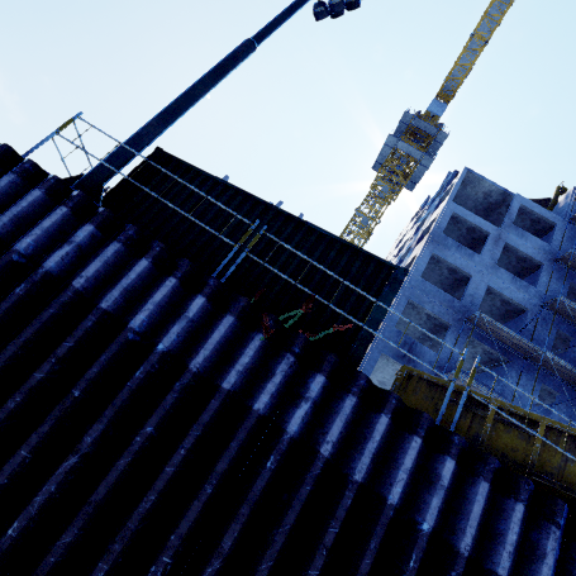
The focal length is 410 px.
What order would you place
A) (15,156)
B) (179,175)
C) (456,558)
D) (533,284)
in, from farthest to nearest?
(533,284) → (179,175) → (15,156) → (456,558)

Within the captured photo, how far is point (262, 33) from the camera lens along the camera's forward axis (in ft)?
31.2

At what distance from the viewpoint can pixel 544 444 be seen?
23.4 feet

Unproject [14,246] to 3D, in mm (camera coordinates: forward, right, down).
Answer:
(5636, -3841, -593)

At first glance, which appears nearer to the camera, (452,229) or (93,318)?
(93,318)

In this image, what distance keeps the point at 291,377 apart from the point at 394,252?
3913 centimetres

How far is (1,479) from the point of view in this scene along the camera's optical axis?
452 cm

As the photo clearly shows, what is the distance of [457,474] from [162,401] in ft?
13.1

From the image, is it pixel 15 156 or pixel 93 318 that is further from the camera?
pixel 15 156

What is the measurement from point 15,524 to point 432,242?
26.1 metres

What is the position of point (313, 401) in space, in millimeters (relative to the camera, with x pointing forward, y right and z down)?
(5446, 332, 1511)

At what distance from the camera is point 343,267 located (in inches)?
303

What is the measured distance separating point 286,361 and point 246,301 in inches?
40.5

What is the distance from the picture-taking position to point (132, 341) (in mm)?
5418

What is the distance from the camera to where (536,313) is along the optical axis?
2572 centimetres

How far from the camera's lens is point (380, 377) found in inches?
1068

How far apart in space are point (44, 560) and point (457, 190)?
33.7 meters

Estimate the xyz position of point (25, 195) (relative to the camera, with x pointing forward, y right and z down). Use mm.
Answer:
(6042, -3960, -1402)

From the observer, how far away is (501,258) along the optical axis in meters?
29.7

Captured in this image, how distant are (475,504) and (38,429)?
543 cm

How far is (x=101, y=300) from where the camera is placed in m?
5.53

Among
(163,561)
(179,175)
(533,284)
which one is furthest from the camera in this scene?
(533,284)

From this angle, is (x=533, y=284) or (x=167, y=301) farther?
(x=533, y=284)
